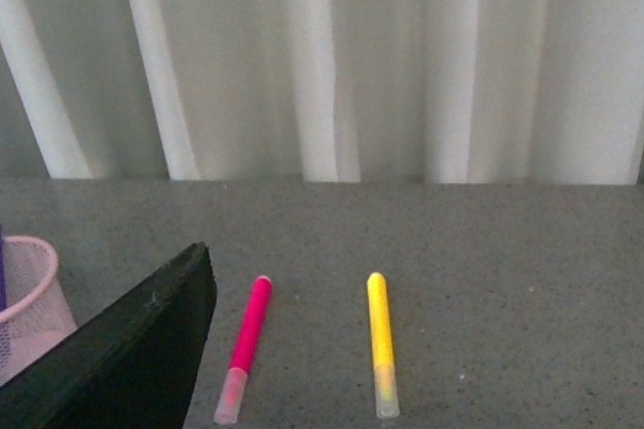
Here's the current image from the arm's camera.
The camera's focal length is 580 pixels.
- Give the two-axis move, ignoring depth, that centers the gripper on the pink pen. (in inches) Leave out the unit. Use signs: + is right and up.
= (-4.8, -11.3)
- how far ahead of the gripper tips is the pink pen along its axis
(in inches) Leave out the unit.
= 8.4
